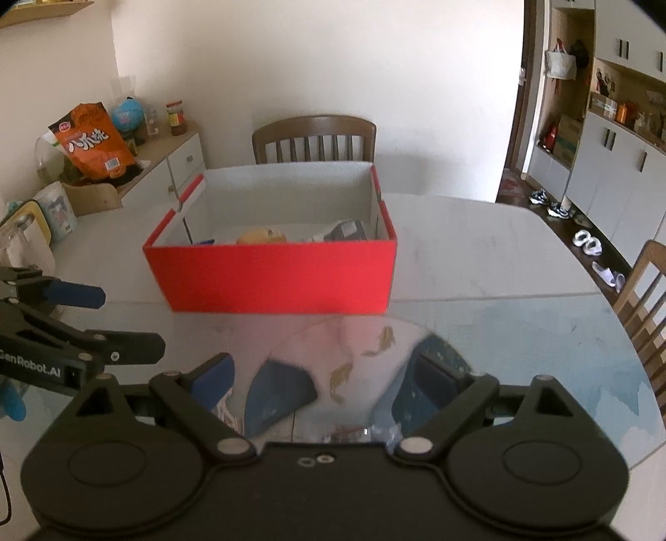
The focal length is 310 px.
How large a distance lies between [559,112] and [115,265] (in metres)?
3.223

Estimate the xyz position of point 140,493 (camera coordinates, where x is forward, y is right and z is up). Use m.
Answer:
(0.037, -0.032, -0.036)

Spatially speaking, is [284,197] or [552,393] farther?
[284,197]

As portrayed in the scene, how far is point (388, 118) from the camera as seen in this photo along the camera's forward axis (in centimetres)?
104.4

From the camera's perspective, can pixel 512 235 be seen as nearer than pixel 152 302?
No

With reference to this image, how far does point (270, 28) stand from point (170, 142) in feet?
1.804

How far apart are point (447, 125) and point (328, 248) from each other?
3.503ft

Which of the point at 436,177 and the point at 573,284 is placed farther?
the point at 436,177

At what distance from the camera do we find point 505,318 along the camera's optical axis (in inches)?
13.88

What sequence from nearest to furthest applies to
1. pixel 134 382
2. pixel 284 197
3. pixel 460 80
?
pixel 134 382 < pixel 284 197 < pixel 460 80

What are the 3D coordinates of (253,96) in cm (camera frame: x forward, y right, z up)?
(98.7, -27.0, 70.6)

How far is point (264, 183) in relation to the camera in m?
0.463

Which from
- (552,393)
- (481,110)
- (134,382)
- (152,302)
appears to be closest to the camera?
(552,393)

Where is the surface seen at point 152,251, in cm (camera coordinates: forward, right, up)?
(30.3, -18.9, 3.6)

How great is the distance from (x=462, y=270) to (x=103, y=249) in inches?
25.39

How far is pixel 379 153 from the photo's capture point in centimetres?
114.6

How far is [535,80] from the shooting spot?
1.872 m

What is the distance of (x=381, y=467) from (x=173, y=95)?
134.0cm

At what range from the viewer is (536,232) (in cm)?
50.0

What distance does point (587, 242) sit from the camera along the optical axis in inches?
64.41

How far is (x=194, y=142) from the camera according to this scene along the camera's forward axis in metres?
1.014

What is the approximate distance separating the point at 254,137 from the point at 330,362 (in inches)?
35.78

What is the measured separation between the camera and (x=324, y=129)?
102.2cm
